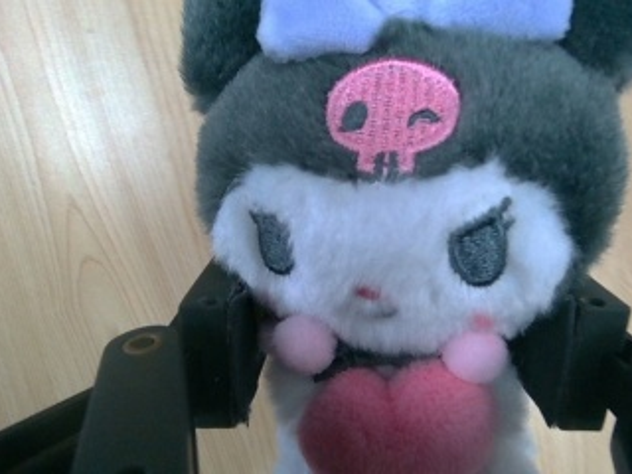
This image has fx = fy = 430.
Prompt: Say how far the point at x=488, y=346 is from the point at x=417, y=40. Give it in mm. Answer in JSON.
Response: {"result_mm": 52}

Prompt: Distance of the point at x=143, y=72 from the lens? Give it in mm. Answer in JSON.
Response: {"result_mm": 214}

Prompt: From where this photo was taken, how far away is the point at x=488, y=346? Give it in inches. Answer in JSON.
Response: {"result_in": 2.9}

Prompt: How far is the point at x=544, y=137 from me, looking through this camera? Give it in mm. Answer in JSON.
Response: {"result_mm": 63}

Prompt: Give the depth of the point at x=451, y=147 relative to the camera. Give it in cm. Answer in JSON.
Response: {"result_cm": 6.4}

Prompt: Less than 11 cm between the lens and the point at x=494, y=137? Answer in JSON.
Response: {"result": true}

